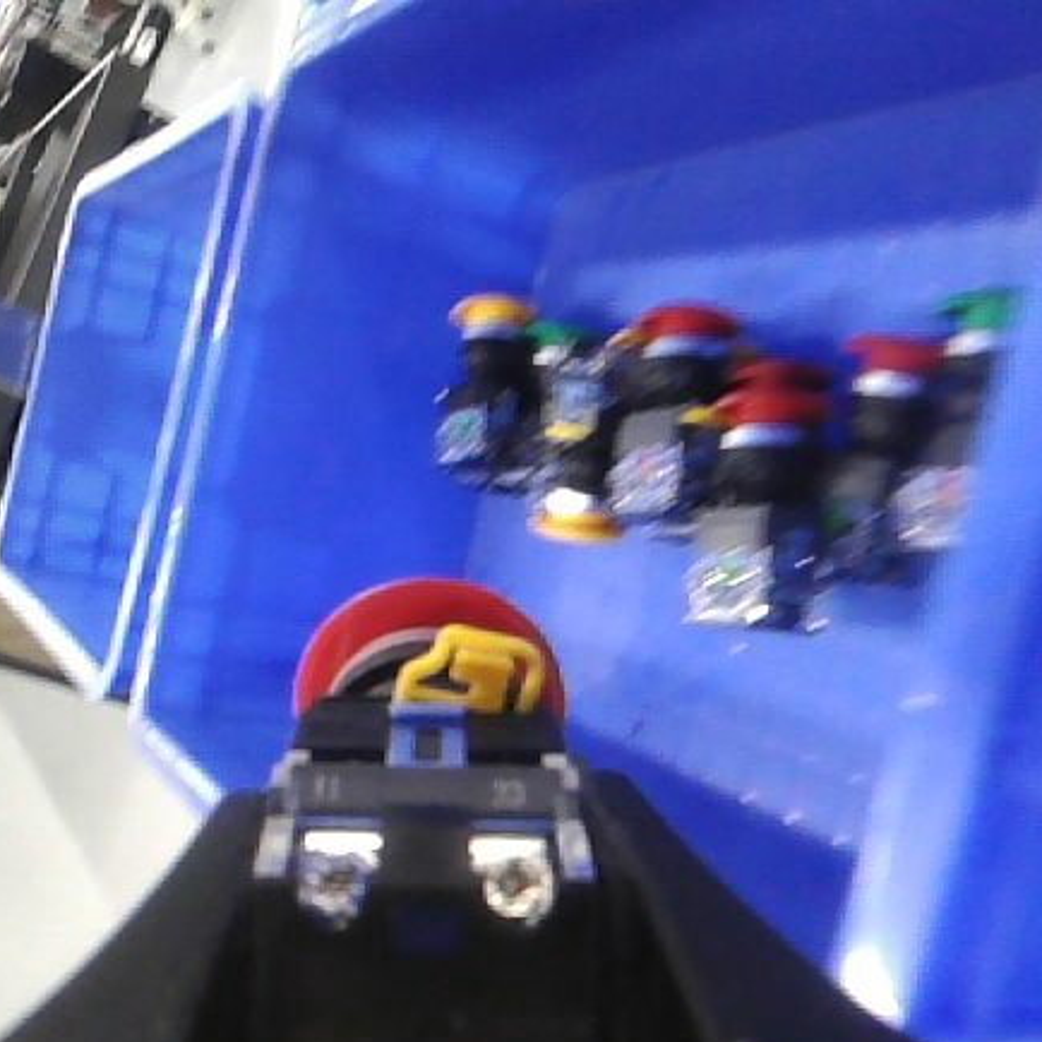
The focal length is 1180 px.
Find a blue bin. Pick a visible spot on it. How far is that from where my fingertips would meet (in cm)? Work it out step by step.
Where the fingertips would meet: at (433, 873), depth ~ 11.7 cm
Blue bin: at (152, 217), depth ~ 93.1 cm
Forward = object depth - fingertip depth = 93.1 - 11.7 = 81.4 cm
Right of the fingertips ~ -20.0 cm
Down from the fingertips ~ -29.2 cm
Total distance = sqrt(forward**2 + right**2 + down**2) = sqrt(81.4**2 + (-20.0)**2 + (-29.2)**2) = 88.8 cm
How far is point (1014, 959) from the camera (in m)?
0.198
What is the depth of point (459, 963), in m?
0.089
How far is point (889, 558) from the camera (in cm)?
37.6
